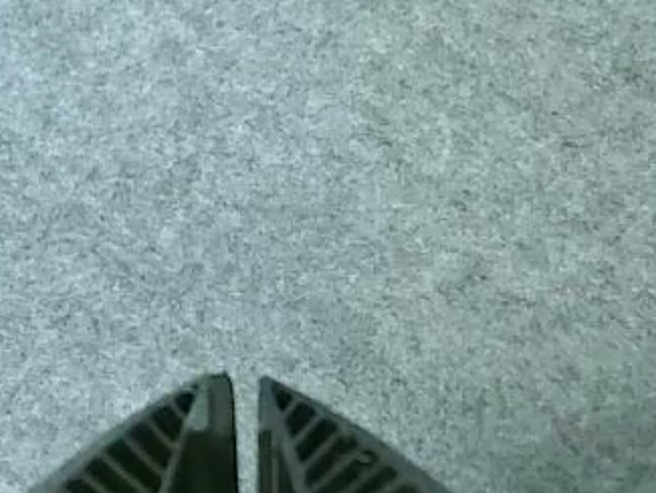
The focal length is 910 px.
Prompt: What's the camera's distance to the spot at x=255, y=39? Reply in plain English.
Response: About 32.7 cm from the camera.

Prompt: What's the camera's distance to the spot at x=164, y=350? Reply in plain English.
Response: About 28.5 cm from the camera.

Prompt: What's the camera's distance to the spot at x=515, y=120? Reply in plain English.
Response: About 31.9 cm from the camera.

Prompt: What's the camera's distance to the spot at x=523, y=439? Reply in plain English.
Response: About 27.9 cm from the camera.

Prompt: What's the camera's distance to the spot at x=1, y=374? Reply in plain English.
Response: About 28.0 cm from the camera.

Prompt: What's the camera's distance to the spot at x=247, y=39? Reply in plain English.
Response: About 32.7 cm from the camera.

